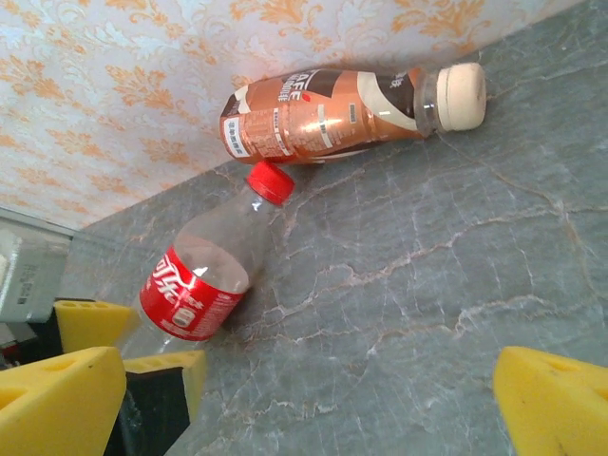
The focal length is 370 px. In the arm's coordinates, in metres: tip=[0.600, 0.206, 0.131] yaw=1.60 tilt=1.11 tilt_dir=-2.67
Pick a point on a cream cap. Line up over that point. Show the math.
Cream cap: pixel (461, 83)
Spot straight below the gripper: (464, 388)
Offset right in the image ≈ 0.039 m
Offset up in the image ≈ 0.130 m
Image right, in the arm's axes = (cos(yaw), sin(yaw)) = (cos(1.60), sin(1.60)) = (-0.029, 1.000)
Image up, in the arm's axes = (-sin(yaw), cos(yaw)) = (-1.000, -0.029)
Move = offset right * image right + offset up * image up = 0.039 * (-0.029, 1.000) + 0.130 * (-1.000, -0.029) = (-0.131, 0.035) m
Target = tip + move = (0.600, 0.206) + (-0.131, 0.035) = (0.469, 0.241) m
Distance to move = sqrt((-0.131)^2 + 0.035^2) = 0.136 m
Lined up to begin with (within 0.02 m)? 0.136 >= 0.02, so no
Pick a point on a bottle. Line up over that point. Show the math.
Bottle: pixel (311, 116)
Spot straight below the gripper: (464, 388)
Offset right in the image ≈ -0.039 m
Offset up in the image ≈ 0.142 m
Image right, in the arm's axes = (cos(yaw), sin(yaw)) = (cos(1.60), sin(1.60)) = (-0.029, 1.000)
Image up, in the arm's axes = (-sin(yaw), cos(yaw)) = (-1.000, -0.029)
Move = offset right * image right + offset up * image up = -0.039 * (-0.029, 1.000) + 0.142 * (-1.000, -0.029) = (-0.141, -0.043) m
Target = tip + move = (0.600, 0.206) + (-0.141, -0.043) = (0.459, 0.163) m
Distance to move = sqrt((-0.141)^2 + (-0.043)^2) = 0.147 m
Lined up to begin with (within 0.02 m)? 0.147 >= 0.02, so no
